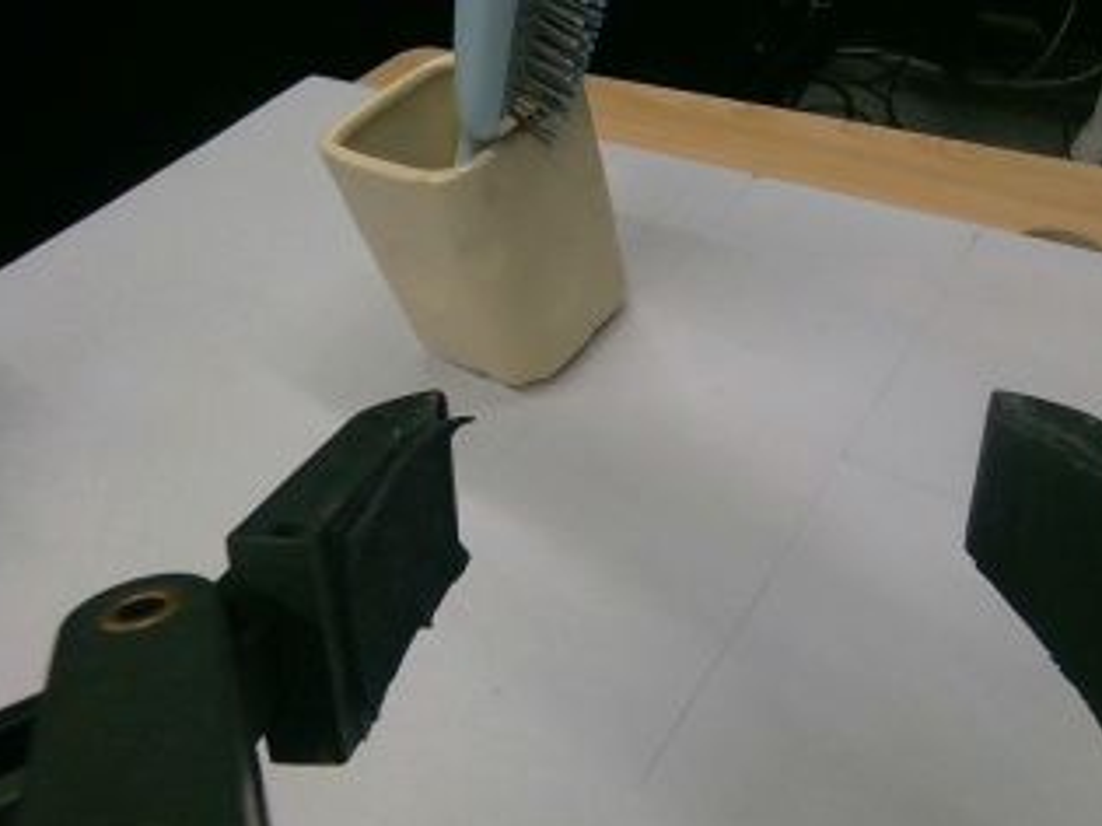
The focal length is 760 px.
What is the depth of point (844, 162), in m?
0.440
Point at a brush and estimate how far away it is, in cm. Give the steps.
Pixel: (523, 40)
Opposite edges: (456, 82), (578, 82)
Size in the image = 578 - 456 = 122 px
Actual size ~ 3.7 cm
Depth = focal length * actual size / size in the image = 760 * 3.7 / 122 = 23.0 cm
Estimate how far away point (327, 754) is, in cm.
7.2
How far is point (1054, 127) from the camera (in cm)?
154.3
